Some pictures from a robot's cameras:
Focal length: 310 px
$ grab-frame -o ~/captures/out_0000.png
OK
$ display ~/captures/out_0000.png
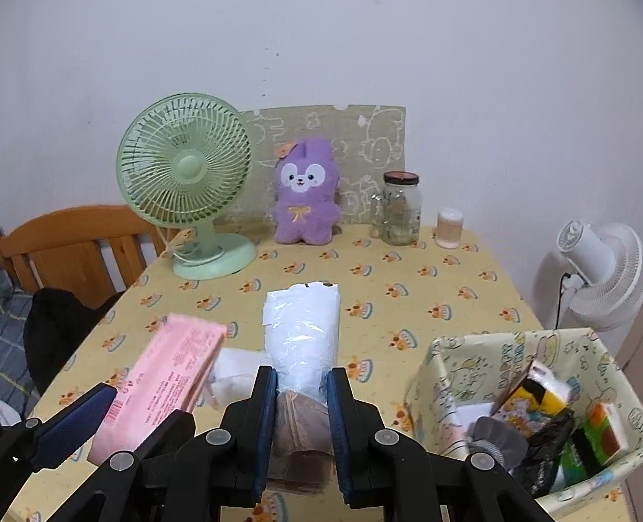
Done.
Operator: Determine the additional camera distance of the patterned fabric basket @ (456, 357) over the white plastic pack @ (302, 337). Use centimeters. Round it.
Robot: 11 cm
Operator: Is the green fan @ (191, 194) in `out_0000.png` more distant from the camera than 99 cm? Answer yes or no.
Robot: no
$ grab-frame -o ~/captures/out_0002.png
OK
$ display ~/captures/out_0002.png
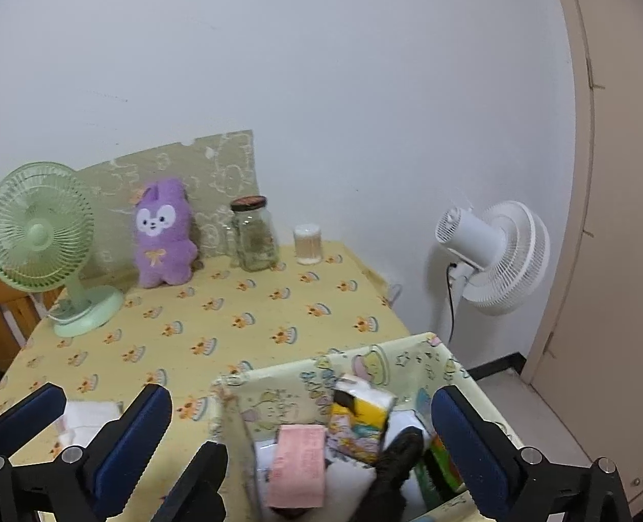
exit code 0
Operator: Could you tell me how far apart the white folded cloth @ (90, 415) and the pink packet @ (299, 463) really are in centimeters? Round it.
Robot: 24 cm
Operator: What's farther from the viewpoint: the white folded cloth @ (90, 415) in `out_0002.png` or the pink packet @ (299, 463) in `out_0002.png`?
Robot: the white folded cloth
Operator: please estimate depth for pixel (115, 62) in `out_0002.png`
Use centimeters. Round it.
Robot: 47 cm
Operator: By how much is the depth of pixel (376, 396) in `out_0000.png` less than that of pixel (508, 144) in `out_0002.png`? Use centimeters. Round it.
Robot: 46 cm
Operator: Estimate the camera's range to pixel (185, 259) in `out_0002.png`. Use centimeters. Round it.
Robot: 59 cm
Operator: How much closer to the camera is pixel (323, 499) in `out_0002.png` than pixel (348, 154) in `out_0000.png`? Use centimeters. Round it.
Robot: 50 cm
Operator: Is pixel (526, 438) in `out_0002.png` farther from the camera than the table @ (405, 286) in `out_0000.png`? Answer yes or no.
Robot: yes
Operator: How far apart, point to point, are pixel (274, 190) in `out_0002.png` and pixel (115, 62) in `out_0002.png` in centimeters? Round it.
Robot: 49 cm
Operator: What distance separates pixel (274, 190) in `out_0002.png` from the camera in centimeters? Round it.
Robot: 69 cm
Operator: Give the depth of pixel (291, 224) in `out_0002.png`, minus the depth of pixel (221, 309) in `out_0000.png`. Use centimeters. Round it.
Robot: 27 cm
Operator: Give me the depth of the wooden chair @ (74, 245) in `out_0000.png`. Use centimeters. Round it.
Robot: 76 cm
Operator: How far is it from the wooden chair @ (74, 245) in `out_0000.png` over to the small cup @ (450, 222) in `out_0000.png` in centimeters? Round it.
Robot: 103 cm
